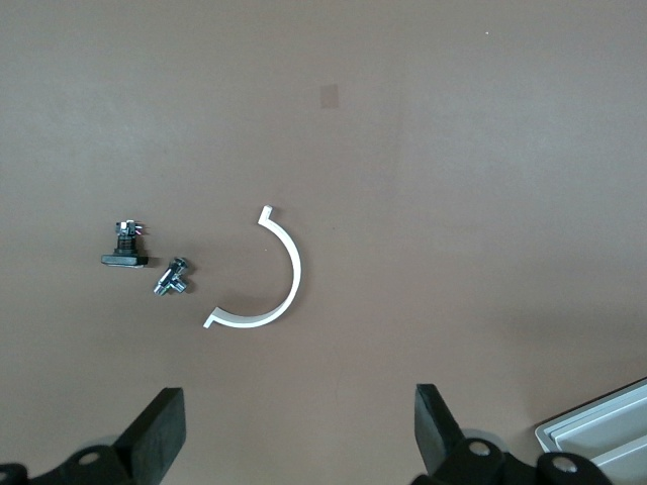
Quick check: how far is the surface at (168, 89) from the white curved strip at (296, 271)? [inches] 11.7 inches or so.
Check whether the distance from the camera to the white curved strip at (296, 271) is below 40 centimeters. No
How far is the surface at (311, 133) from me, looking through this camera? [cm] 52.2 centimeters or so.
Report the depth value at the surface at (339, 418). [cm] 59.0 centimeters, roughly.
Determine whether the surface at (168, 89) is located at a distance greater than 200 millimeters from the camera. Yes
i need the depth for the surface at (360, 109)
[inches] 20.3 inches.
